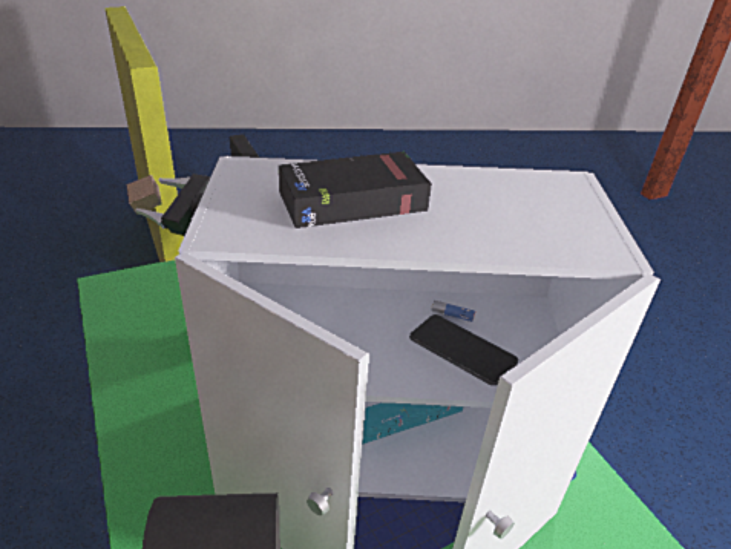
Input: The box at (x=144, y=193) — depth?
A: 1.266 meters
B: 2.279 meters
Output: A
Input: Does the spot at pixel (x=227, y=483) lie farther from the camera than the spot at pixel (x=624, y=273)?
A: No
B: Yes
Output: B
Input: Which of the spot at pixel (x=431, y=210) and the spot at pixel (x=446, y=522) is at the front, depth-wise?
A: the spot at pixel (x=431, y=210)
B: the spot at pixel (x=446, y=522)
Output: A
